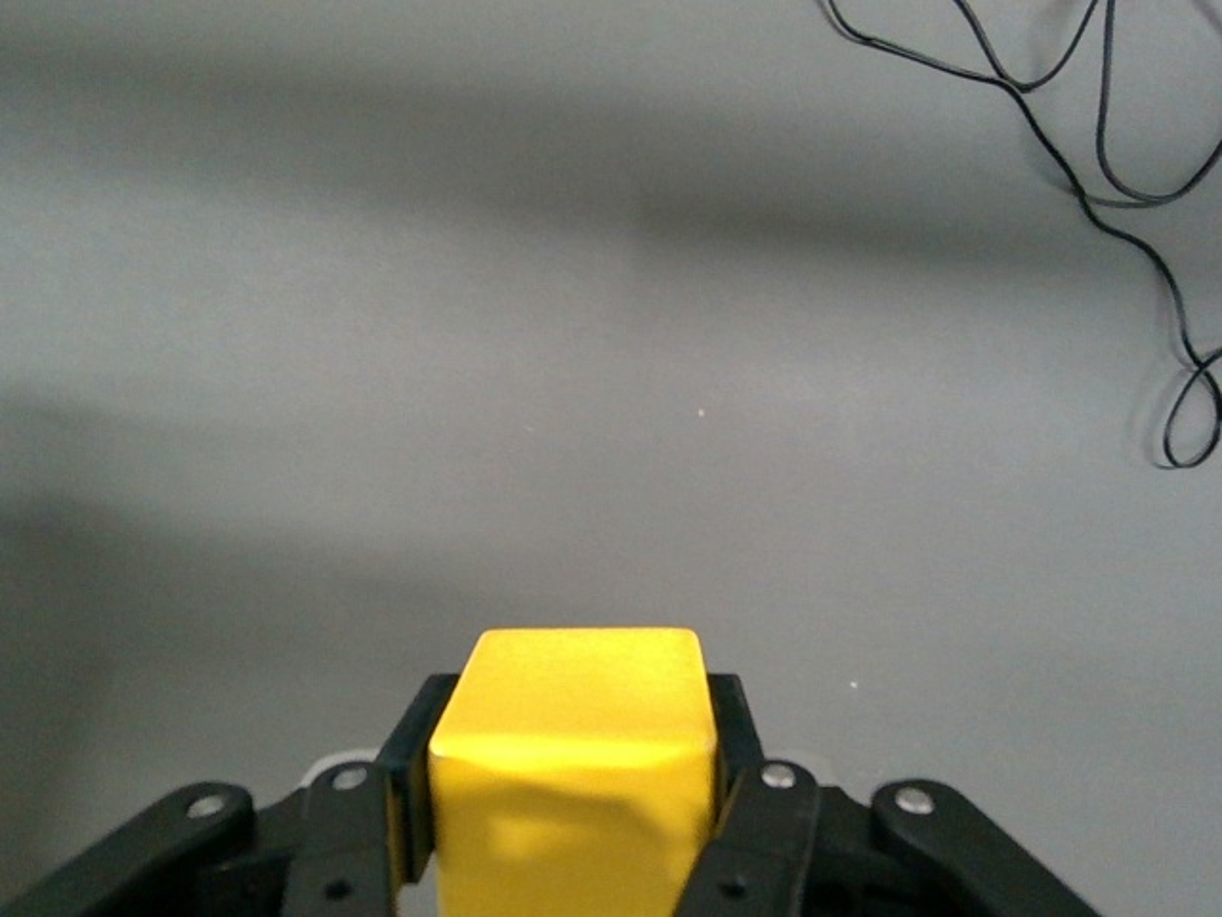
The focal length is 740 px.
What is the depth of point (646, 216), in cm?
52.9
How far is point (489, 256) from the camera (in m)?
0.538
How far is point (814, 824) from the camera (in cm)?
10.3
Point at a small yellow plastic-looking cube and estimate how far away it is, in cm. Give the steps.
Pixel: (575, 736)
Edges: (430, 772), (715, 772)
Size in the image = 715 - 430 = 285 px
True size ≈ 4.8 cm
Distance = focal length · true size / size in the image = 740 · 4.8 / 285 = 12.5 cm
